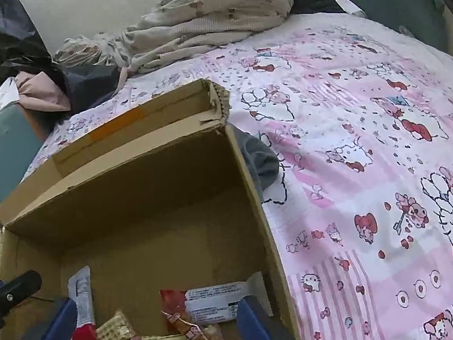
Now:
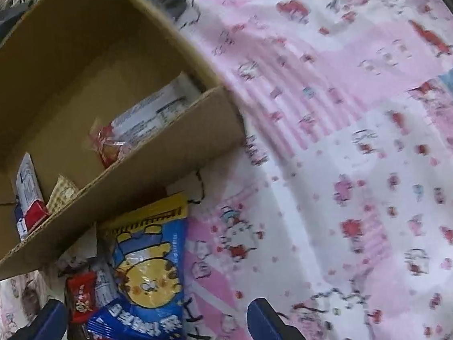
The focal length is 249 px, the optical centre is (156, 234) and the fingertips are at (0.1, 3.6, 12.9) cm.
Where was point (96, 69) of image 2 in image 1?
[183, 219]
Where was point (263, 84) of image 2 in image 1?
[318, 300]
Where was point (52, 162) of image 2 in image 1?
[112, 290]
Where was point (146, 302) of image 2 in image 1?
out of view
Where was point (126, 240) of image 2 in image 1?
out of view
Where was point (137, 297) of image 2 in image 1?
out of view
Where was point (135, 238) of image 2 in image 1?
out of view
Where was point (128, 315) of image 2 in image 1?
out of view
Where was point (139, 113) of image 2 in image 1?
[214, 298]
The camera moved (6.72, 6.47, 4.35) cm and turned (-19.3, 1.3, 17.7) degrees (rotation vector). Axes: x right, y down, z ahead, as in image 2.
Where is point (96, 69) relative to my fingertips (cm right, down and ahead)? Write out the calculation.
Same point in image 1: (183, 219)
Lens distortion: too large to triangulate
Depth ≈ 21.9 cm
Right of the camera ≈ -6.4 cm
Down from the camera ≈ -17.7 cm
Offset = (right, down, depth) − fingertips = (-6.4, -17.7, 21.9) − (0.1, 3.6, 12.9) = (-6.5, -21.3, 9.0) cm
Between the fingers? no
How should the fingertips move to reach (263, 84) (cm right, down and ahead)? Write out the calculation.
Same point in image 1: (318, 300)
Lens distortion: too large to triangulate
Depth ≈ 15.2 cm
Right of the camera ≈ 8.1 cm
Down from the camera ≈ -11.5 cm
Offset = (right, down, depth) − fingertips = (8.1, -11.5, 15.2) − (0.1, 3.6, 12.9) = (8.0, -15.1, 2.3) cm
Between the fingers? no
